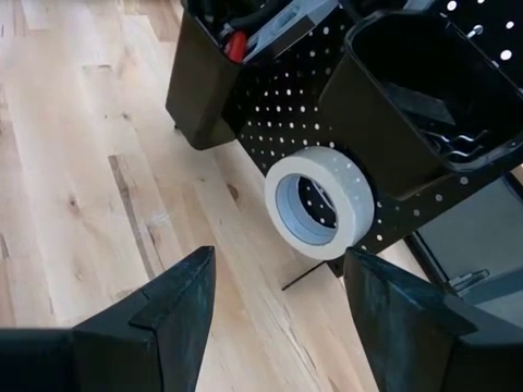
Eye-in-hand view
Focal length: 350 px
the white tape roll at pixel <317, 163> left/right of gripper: Right
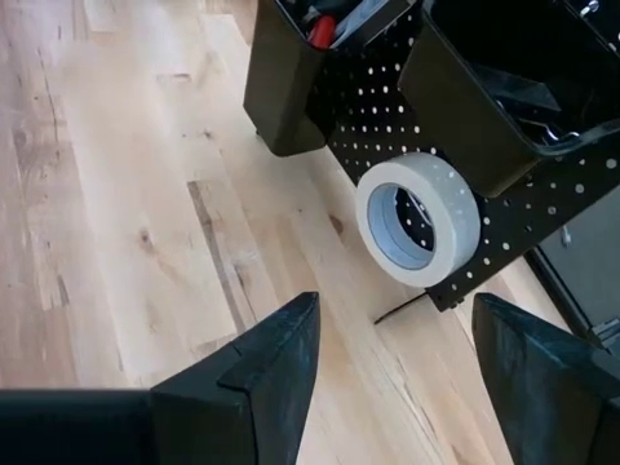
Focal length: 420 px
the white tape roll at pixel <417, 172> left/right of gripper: Right
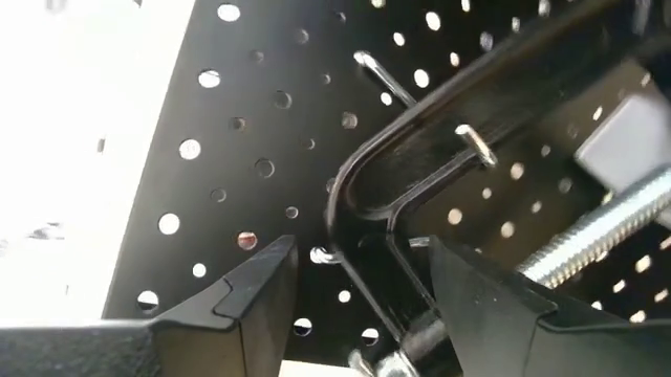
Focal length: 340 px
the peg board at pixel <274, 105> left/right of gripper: Left
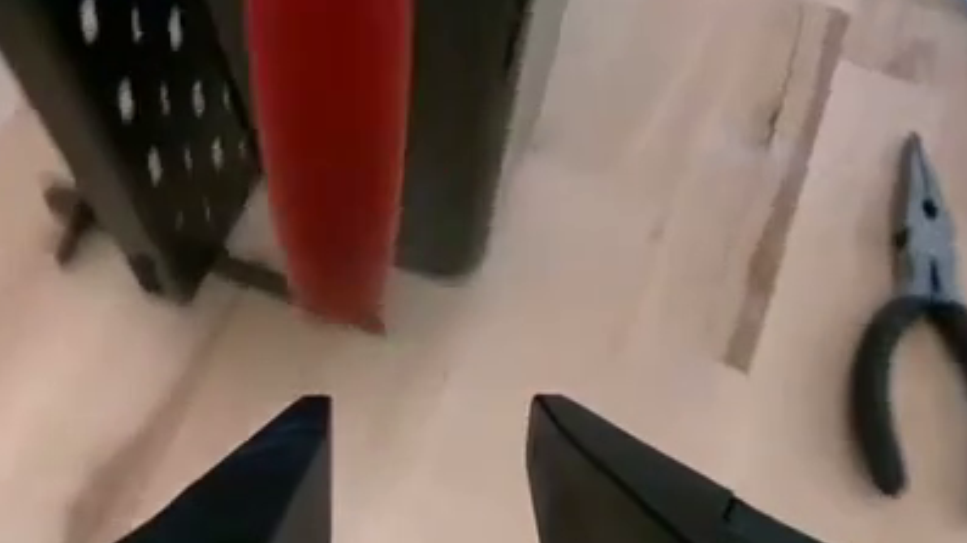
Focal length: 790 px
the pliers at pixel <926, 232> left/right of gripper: Right
